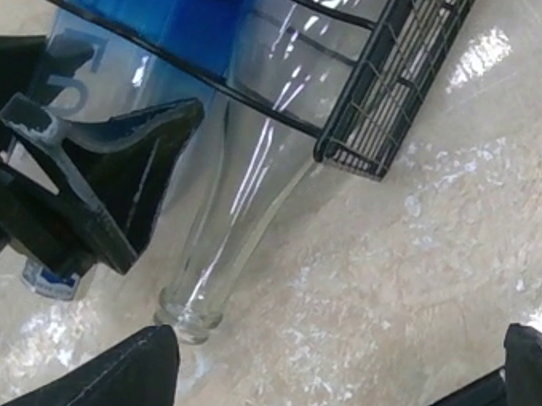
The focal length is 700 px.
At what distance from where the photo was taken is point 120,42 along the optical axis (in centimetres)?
31.7

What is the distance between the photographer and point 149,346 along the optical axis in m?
0.138

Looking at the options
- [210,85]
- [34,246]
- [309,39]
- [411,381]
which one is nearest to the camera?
[34,246]

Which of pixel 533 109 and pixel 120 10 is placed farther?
pixel 533 109

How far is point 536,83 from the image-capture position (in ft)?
1.116

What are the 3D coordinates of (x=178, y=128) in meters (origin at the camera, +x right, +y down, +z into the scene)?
(-0.040, -0.032, 0.318)

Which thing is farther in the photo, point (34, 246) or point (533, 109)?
point (533, 109)

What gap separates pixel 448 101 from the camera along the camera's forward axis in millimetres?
352

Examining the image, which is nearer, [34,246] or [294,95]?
[34,246]

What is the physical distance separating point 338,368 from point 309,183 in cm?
10.1

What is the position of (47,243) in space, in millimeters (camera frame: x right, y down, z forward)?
(-84, 16, 274)

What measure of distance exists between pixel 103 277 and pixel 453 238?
0.197 m

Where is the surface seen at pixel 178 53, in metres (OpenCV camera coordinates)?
(-0.040, -0.065, 0.319)

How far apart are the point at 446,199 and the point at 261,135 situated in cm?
10.4

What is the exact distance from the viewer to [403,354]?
35.9 centimetres

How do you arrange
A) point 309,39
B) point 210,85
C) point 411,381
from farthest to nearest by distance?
point 411,381
point 210,85
point 309,39

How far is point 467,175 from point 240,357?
15.7cm

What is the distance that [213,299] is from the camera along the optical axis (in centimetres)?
33.0

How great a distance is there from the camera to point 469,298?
1.147ft

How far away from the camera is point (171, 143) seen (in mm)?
316

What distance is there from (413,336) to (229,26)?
179mm

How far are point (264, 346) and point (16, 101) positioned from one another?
0.200 m

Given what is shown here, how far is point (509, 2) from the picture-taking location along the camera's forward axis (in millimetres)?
344
